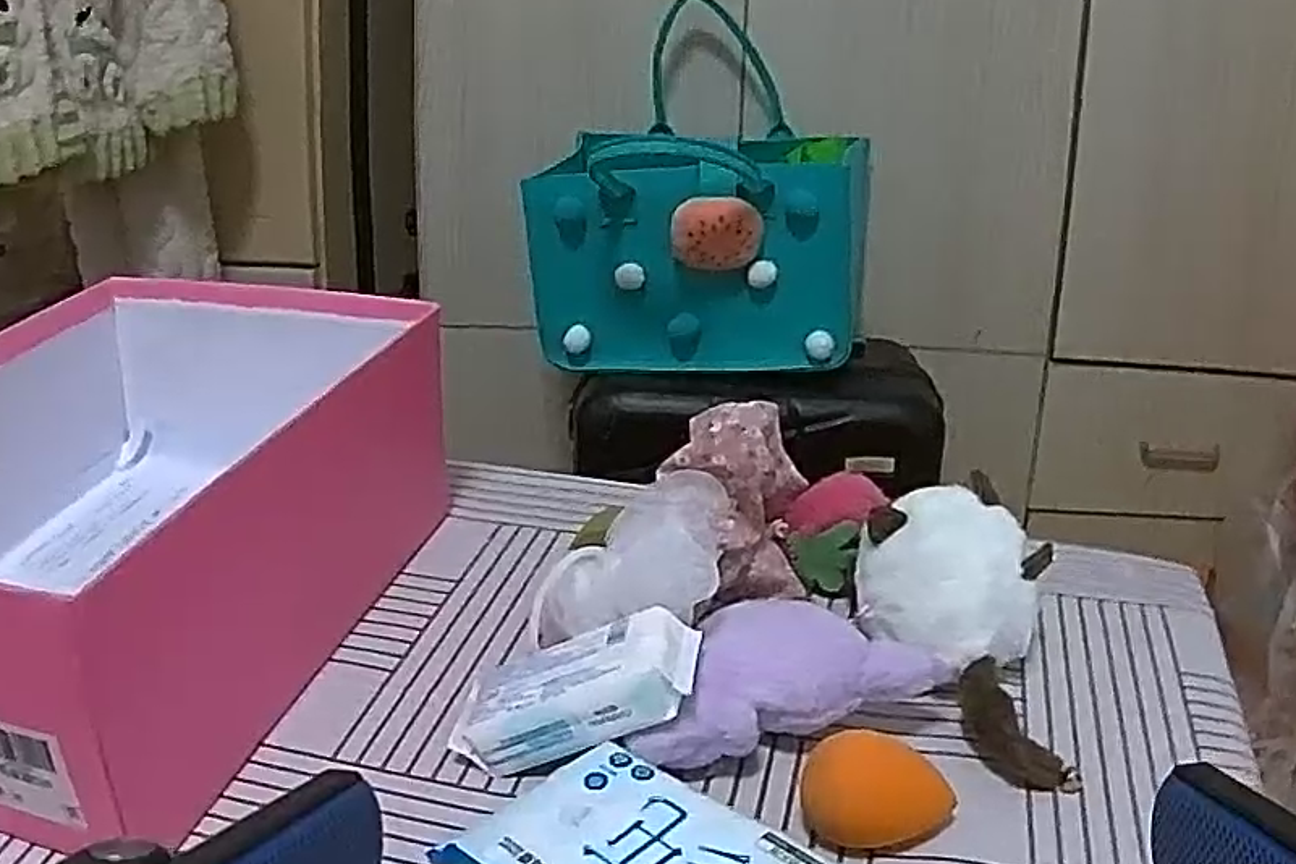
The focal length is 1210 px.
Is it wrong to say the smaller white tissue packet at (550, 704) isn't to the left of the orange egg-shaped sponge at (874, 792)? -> yes
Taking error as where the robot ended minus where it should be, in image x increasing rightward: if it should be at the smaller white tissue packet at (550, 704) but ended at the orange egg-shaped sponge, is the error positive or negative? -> positive
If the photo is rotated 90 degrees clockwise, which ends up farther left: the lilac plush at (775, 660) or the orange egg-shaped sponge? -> the orange egg-shaped sponge
